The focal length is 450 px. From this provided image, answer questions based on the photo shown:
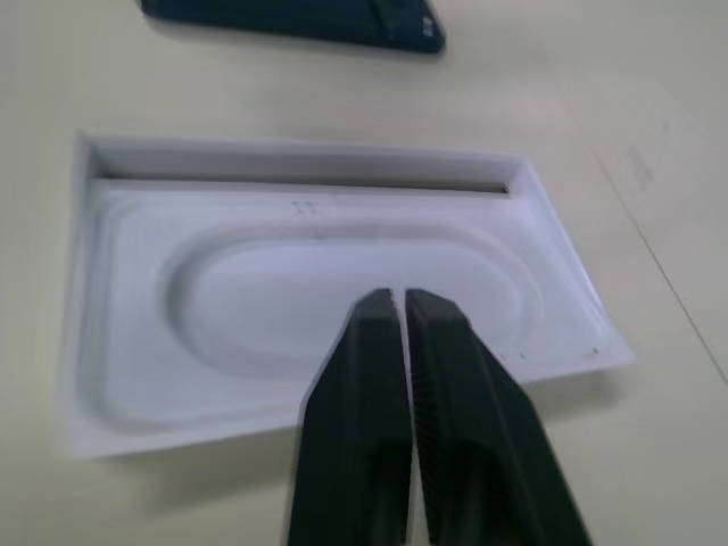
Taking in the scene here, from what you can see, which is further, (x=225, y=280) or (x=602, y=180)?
(x=602, y=180)

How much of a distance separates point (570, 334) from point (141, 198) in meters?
0.147

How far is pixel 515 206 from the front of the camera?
0.626ft

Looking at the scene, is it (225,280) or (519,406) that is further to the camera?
(225,280)

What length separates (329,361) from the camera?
0.072 metres

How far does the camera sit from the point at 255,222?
14.0 cm

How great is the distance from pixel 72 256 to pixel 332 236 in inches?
2.98

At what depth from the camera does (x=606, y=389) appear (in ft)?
0.563

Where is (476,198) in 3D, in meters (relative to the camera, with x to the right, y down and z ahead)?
(0.050, -0.031, 0.189)

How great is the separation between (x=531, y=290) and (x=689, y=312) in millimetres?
112

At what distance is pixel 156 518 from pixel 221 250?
0.231ft

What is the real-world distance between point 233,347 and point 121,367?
0.027 m

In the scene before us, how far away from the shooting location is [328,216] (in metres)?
0.149

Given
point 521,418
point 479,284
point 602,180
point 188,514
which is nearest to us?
point 521,418

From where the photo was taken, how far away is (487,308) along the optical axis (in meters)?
0.154

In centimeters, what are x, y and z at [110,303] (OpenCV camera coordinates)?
(-6.3, 0.8, 11.3)

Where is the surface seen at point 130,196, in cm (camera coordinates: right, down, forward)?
(-6.8, -2.3, 13.4)

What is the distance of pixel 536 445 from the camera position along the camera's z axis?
0.199 feet

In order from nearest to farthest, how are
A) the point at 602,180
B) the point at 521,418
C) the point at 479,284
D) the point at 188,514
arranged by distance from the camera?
the point at 521,418 < the point at 188,514 < the point at 479,284 < the point at 602,180

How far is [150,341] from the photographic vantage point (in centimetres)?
11.0

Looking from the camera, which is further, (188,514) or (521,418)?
(188,514)

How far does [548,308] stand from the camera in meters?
0.159

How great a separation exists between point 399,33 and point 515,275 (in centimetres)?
15.8
